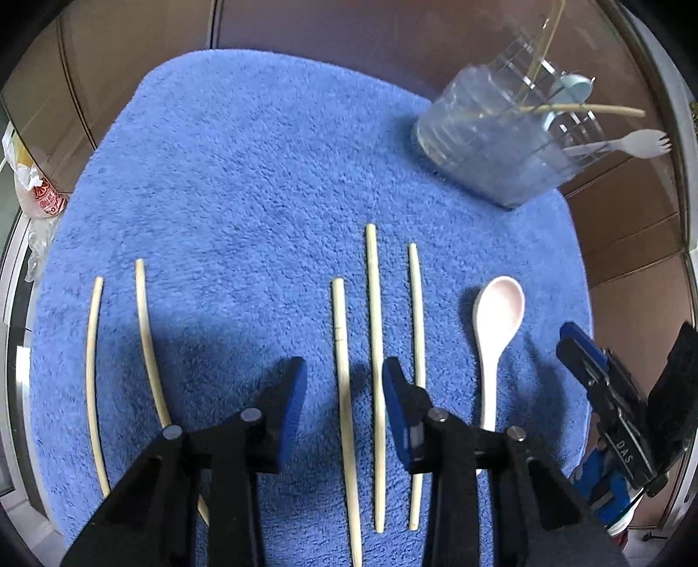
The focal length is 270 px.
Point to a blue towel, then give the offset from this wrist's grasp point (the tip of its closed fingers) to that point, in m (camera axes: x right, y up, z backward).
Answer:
(244,175), offset (-0.061, 0.107, -0.013)

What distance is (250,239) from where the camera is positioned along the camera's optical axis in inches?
5.37

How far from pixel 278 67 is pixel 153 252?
0.200m

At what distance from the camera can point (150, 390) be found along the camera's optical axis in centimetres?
10.1

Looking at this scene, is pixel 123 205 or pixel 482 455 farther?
pixel 123 205

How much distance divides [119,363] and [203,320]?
0.055m

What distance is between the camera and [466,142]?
0.528 feet

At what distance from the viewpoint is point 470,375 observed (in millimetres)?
166

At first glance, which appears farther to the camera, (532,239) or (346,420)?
(532,239)

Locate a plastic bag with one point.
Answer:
(39,192)

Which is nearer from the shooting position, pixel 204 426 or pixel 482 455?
pixel 482 455

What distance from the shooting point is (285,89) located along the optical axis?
0.170m

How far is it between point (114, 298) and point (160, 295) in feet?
0.098

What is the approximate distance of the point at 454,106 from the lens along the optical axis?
0.466 feet

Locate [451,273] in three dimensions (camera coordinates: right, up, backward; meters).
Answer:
(0.075, 0.014, -0.177)

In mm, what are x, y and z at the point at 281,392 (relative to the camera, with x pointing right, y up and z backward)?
(-23, -36, -90)

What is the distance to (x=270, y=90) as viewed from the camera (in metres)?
0.166

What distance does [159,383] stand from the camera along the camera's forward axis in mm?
104

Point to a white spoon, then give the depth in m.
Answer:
(497, 314), 0.173 m

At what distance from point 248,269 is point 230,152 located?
0.082m
